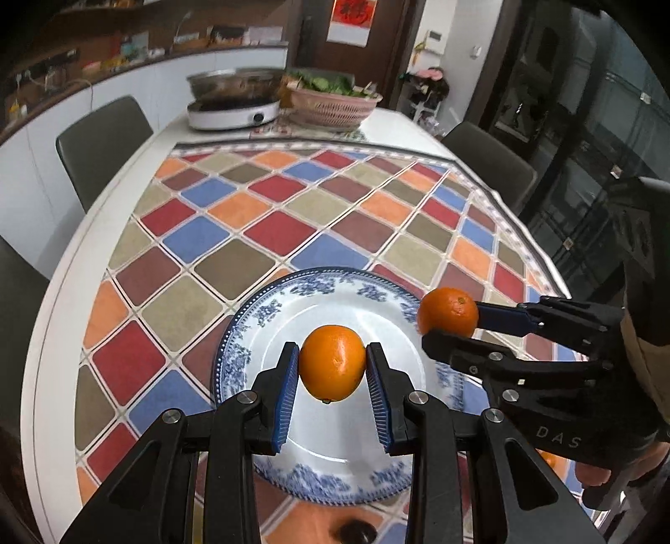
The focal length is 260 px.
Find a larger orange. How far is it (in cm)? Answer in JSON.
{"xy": [331, 361], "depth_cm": 10.5}
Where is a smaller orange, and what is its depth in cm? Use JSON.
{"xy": [447, 309], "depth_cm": 13.8}
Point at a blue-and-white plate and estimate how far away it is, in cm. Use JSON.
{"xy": [331, 460], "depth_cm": 16.0}
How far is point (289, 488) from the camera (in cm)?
13.6
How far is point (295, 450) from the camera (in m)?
0.161
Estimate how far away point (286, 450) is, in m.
0.159
